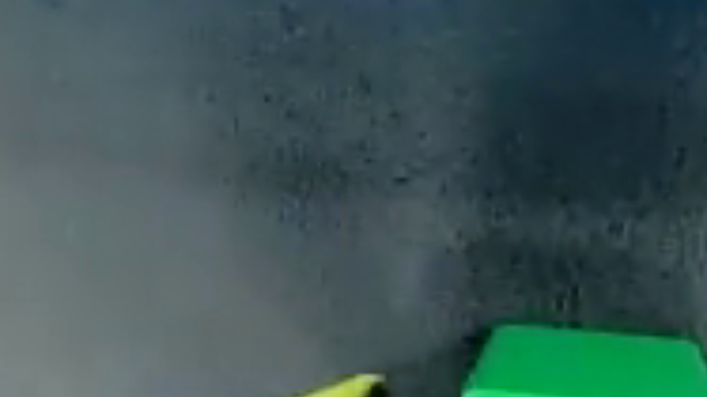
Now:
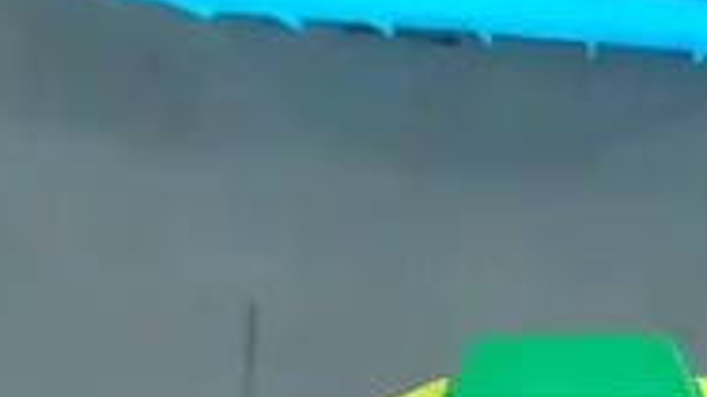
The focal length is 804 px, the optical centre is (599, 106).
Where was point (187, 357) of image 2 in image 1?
out of view
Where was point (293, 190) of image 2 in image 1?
[118, 255]
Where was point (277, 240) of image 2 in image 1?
[105, 354]
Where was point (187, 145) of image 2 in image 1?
out of view
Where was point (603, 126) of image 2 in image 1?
out of view
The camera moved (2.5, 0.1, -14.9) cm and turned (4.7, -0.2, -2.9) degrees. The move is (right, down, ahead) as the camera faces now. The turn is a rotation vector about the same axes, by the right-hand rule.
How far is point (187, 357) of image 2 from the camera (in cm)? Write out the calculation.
Same point in image 1: out of view, so can't triangulate
Depth by eye ≈ 25.2 cm
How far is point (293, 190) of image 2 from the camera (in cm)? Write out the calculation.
Same point in image 1: (118, 255)
Lens distortion: too large to triangulate
Depth by eye ≈ 25.9 cm
